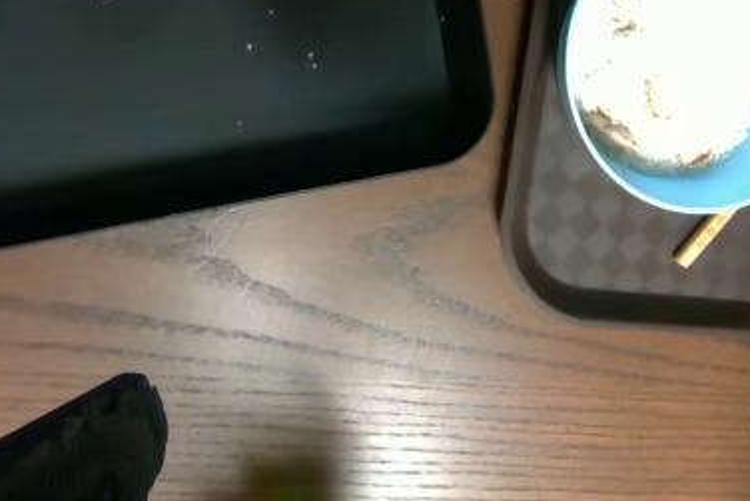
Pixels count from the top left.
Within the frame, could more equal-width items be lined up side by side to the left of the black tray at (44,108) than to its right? no
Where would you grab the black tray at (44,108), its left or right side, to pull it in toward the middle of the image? right
